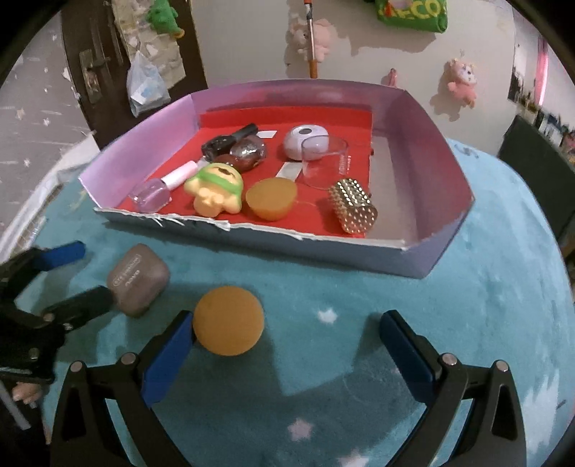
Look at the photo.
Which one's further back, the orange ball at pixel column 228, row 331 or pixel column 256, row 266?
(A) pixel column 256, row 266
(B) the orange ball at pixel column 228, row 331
A
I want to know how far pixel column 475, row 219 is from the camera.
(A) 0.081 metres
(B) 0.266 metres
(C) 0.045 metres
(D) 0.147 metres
D
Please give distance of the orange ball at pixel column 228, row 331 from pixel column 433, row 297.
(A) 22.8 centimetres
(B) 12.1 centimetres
B
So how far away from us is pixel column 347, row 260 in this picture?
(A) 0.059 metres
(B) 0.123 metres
B
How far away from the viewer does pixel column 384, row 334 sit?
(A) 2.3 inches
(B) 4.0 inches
B
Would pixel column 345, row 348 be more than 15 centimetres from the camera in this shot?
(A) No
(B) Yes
A
